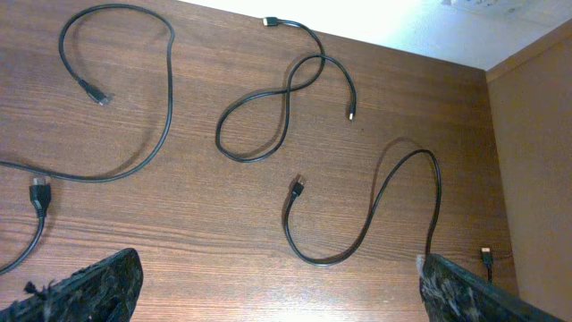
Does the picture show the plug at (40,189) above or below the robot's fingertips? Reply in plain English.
In the picture, the plug at (40,189) is above the robot's fingertips.
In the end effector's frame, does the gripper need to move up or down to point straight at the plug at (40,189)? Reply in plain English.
In the gripper's own frame, the vertical direction toward the plug at (40,189) is down.
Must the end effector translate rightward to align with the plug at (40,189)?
No.
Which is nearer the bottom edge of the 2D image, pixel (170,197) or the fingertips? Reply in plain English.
The fingertips are nearer the bottom of the 2D image than pixel (170,197).
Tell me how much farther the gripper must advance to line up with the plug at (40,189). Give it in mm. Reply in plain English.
In the pointing direction, the distance still to close between the jaws and the plug at (40,189) is 250 millimeters.
